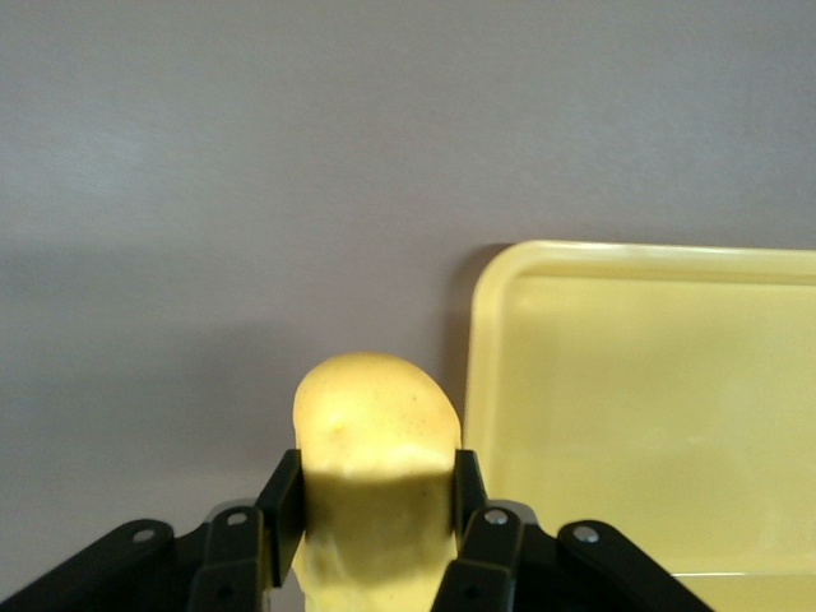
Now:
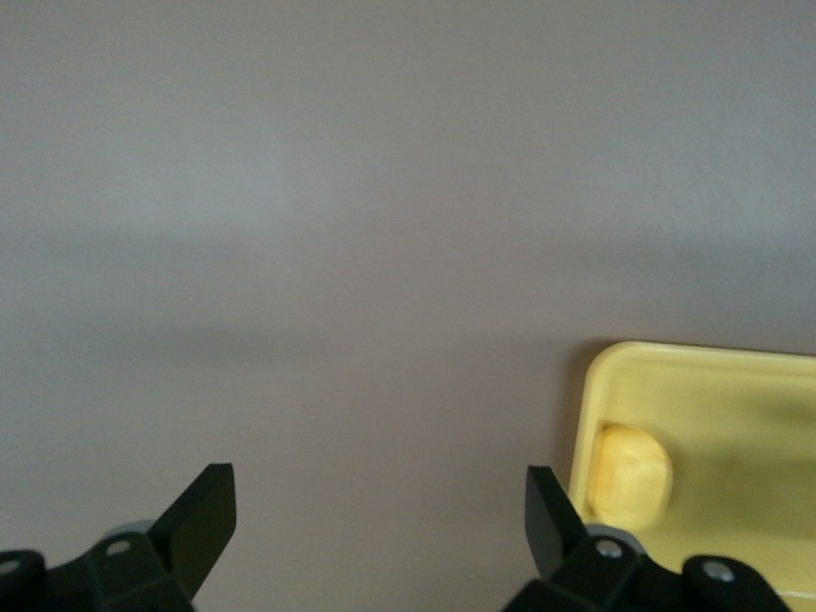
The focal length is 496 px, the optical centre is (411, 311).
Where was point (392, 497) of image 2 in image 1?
[187, 501]
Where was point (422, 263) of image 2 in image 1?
[194, 127]
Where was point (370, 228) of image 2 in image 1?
[101, 71]
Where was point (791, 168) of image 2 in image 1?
out of view
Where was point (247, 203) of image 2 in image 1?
out of view
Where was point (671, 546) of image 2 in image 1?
hidden
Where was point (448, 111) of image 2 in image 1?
out of view
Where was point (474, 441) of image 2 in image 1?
hidden
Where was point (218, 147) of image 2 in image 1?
out of view
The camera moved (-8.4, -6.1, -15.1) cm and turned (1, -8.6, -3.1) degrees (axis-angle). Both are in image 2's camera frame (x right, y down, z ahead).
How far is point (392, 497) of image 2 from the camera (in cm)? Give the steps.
In image 1: (187, 501)
Lens distortion: small
Without the rotation = (187, 501) rotated by (-1, 8.6, 3.1) degrees = (261, 490)
Disparity in x = 261 - 392 = -131 px
Pixels from centre = 261 - 411 = -150 px
Depth = (focal length * move right - pixels from centre * move ahead) / disparity = (496 * (-8.4) - (-150) * (-15.1)) / (-131) = (-4166.4 - 2265) / (-131) = -6431.4 / (-131) = 49.1 cm
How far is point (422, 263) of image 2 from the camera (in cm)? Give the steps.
In image 1: (194, 127)
Lens distortion: small
Without the rotation = (194, 127) rotated by (-1, 8.6, 3.1) degrees = (288, 137)
Disparity in x = 288 - 422 = -134 px
Pixels from centre = 288 - 411 = -123 px
Depth = (focal length * move right - pixels from centre * move ahead) / disparity = (496 * (-8.4) - (-123) * (-15.1)) / (-134) = (-4166.4 - 1857.3) / (-134) = -6023.7 / (-134) = 45.0 cm
